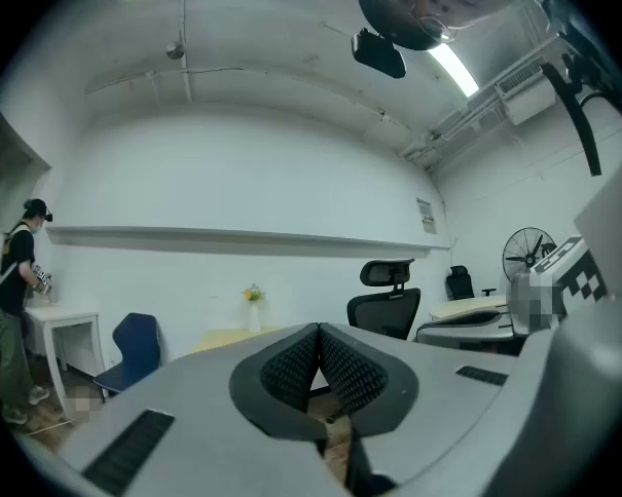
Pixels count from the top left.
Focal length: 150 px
Q: Give the depth of the surface at (241, 219) relative to the camera. A rough figure will do.
A: 128 cm
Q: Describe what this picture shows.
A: A wide-angle view past a grey and black gripper shows a white-walled room with tables, chairs, flowers in a vase, a fan, and a person standing at the left.
Q: Which is farther from the spot the photo was taken from, the surface at (285, 184) or the surface at (417, 236)?
A: the surface at (417, 236)
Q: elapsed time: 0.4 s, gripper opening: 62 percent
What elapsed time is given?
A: The elapsed time given is 0.4 s.
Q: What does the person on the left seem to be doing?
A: The person seems to be handling a black-and-white patterned device at a table.
Q: In the actual world, the surface at (236, 224) is how far from the vase at (254, 314)? A rough figure will do.
A: 77 cm
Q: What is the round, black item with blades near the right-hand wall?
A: It is a fan.
Q: Depth to the vase at (254, 314), please. A rough figure will do.
A: 116 cm
